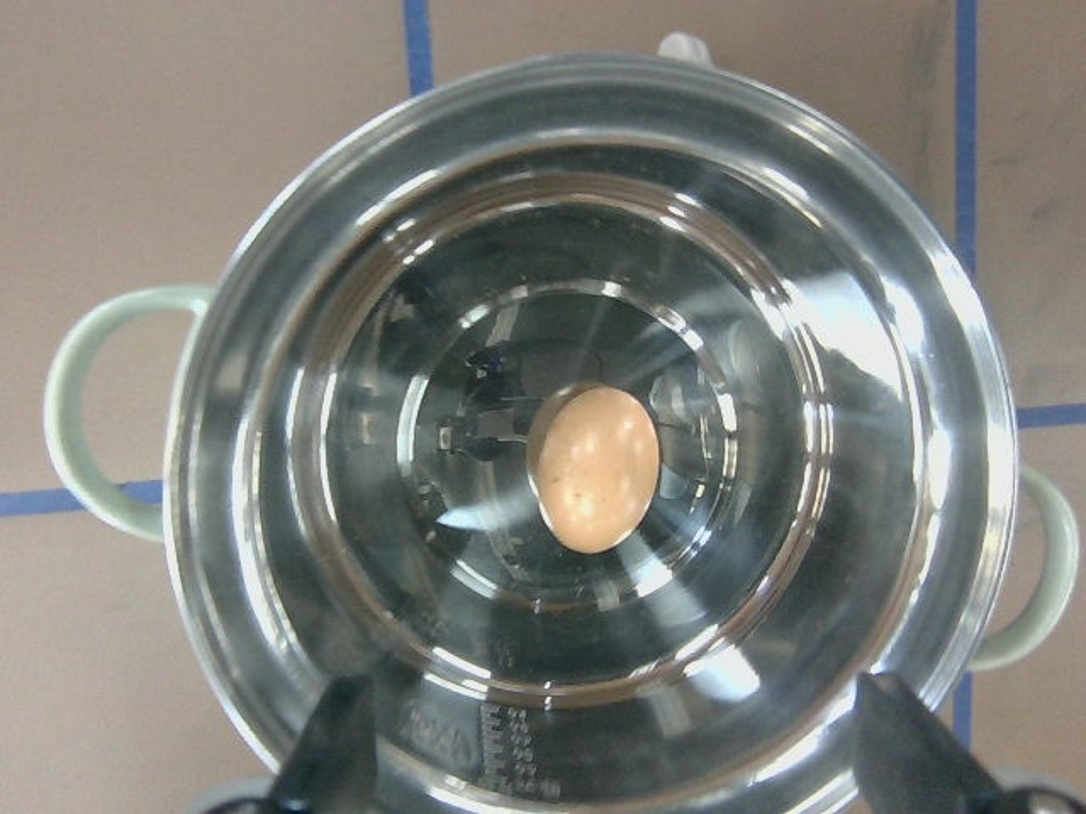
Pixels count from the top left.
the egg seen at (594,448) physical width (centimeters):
4.8
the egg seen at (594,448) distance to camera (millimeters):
283
